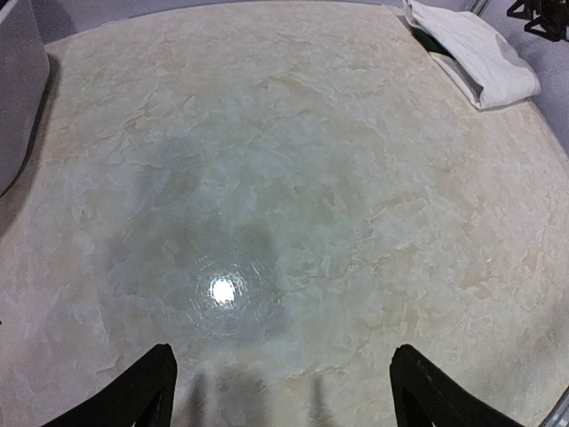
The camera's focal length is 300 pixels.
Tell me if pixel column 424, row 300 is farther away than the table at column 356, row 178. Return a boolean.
false
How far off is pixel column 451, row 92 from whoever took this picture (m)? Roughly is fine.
0.39 m
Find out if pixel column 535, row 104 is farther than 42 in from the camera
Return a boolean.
false
